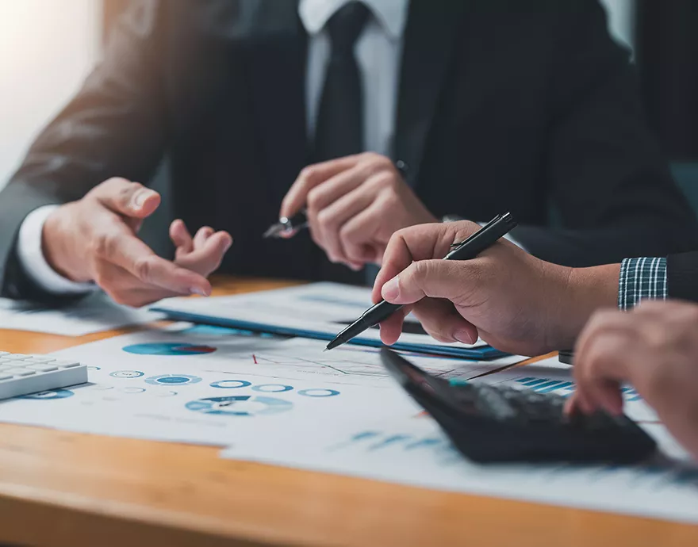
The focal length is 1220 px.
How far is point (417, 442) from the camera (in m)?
0.637
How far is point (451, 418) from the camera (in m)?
0.622
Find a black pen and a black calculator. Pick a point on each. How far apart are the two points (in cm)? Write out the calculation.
Black pen: at (454, 254), depth ≈ 80.0 cm
Black calculator: at (519, 422), depth ≈ 61.2 cm
Offset across the image ≈ 8.9 cm
Depth offset = 80.0 - 61.2 = 18.8 cm
Distance = √(offset across the image² + depth offset²) = √(8.9² + 18.8²) = 20.8 cm
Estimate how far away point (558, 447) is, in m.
0.606
